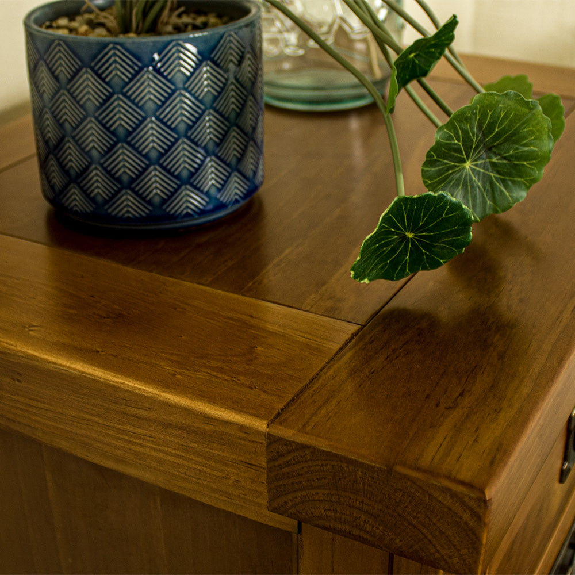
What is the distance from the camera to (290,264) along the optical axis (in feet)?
1.67

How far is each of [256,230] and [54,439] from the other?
0.21 meters

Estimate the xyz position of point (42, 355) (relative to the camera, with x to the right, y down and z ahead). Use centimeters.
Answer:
(-14, 4, 41)

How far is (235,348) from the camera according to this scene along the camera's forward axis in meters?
0.42

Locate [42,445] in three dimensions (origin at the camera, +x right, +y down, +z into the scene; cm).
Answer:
(-16, 11, 50)

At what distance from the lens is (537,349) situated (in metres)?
0.41

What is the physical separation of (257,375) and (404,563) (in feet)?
0.40

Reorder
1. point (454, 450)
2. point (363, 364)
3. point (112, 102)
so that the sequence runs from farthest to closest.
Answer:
point (112, 102), point (363, 364), point (454, 450)

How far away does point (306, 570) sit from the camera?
0.42m

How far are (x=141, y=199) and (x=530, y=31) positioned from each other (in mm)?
1401

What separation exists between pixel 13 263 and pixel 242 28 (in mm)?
228

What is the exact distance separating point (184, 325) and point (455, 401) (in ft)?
0.54

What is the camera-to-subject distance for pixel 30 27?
1.65 ft

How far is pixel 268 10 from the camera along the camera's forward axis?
2.66ft

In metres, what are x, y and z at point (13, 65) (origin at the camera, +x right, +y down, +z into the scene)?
(-0.31, -0.25, 0.84)

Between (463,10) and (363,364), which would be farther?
(463,10)

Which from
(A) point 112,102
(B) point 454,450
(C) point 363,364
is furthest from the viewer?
(A) point 112,102

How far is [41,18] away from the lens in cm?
55

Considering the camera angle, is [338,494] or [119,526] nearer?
[338,494]

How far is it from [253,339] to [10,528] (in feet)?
0.97

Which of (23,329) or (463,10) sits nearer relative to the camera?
(23,329)

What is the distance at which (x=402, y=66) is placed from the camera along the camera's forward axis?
46 cm

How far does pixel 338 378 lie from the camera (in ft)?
1.27
